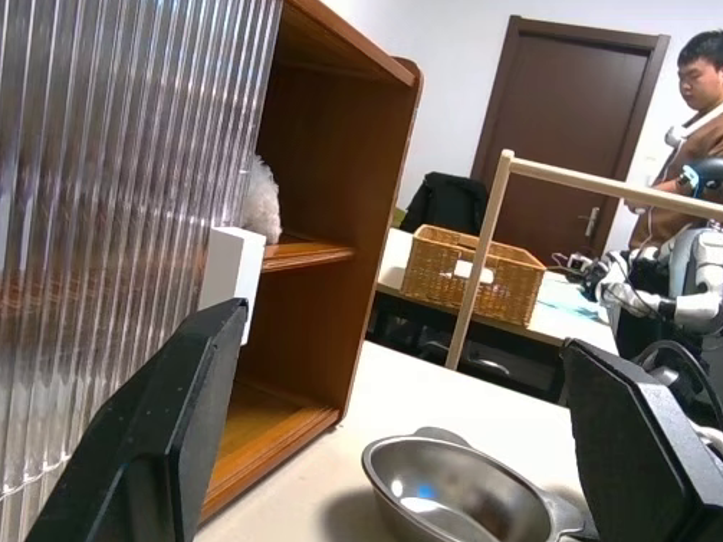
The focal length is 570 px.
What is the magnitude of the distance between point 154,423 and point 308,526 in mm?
353

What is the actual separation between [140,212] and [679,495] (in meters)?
0.223

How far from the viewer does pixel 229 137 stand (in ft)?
0.937

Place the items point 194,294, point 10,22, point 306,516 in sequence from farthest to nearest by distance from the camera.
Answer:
point 306,516
point 194,294
point 10,22

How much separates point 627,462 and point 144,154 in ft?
0.708

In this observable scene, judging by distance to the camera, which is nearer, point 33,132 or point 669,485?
point 669,485

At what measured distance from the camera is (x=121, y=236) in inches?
9.23

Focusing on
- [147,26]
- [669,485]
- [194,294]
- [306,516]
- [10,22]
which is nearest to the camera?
[669,485]

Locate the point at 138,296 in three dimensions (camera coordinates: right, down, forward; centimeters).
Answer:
(-9.8, 1.1, 25.1)

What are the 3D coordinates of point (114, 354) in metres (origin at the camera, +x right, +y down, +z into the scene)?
(-0.107, 0.036, 0.245)

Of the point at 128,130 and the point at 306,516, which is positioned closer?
the point at 128,130

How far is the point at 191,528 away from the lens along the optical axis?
83 millimetres

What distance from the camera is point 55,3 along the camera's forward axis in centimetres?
18.5

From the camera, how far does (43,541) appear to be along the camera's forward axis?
0.216 ft

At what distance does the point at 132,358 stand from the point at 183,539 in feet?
0.638

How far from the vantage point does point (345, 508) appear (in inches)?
16.51

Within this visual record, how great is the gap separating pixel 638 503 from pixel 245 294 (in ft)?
0.767

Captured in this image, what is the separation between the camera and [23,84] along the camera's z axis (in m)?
0.183

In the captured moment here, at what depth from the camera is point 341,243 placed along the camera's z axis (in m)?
0.499

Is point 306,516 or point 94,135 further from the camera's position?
point 306,516

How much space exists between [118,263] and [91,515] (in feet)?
0.609

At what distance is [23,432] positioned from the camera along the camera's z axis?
0.213 m

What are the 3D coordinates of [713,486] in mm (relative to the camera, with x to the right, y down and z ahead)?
(45, 28, 71)
